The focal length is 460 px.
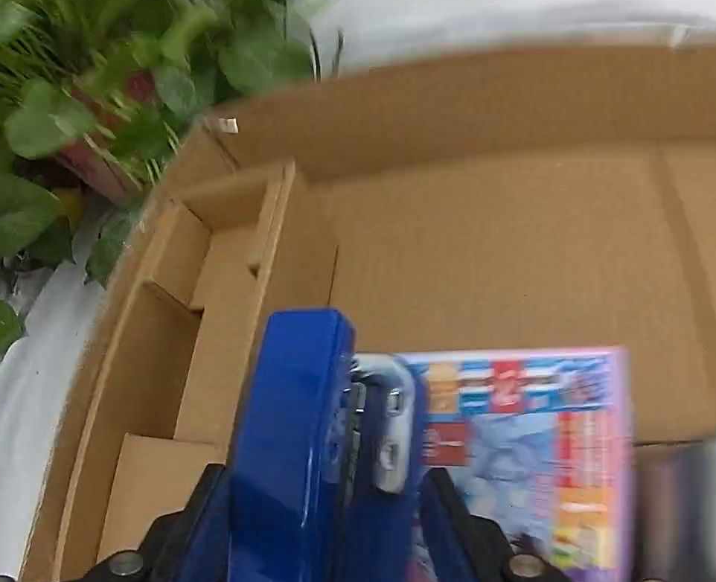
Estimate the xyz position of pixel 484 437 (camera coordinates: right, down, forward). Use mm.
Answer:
(41, 46, 137)

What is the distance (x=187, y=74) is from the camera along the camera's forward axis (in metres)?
0.265

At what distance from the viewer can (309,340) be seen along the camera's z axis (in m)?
0.123

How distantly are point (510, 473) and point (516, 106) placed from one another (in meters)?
0.187

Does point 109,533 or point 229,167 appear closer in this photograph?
point 109,533

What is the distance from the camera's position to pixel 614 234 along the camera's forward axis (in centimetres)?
19.6

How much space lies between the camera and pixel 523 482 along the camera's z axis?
4.86 inches

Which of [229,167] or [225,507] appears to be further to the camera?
[229,167]

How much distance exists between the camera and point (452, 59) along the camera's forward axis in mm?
210

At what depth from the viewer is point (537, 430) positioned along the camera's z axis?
0.131 meters

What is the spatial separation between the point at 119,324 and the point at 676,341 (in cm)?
25.0

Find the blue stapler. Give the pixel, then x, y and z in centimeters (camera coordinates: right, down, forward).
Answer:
(300, 510), at (-1.3, 5.2, 9.9)

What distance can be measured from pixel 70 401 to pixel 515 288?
0.682 feet

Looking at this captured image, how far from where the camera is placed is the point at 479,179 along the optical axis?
24.7cm

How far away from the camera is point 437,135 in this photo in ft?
0.819

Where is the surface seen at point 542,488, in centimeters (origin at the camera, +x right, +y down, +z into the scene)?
(5.7, 5.7, 12.0)

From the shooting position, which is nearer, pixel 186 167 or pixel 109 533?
pixel 109 533

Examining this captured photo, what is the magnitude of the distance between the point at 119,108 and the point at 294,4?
160 millimetres

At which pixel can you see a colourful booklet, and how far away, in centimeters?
(545, 436), 12.9 centimeters
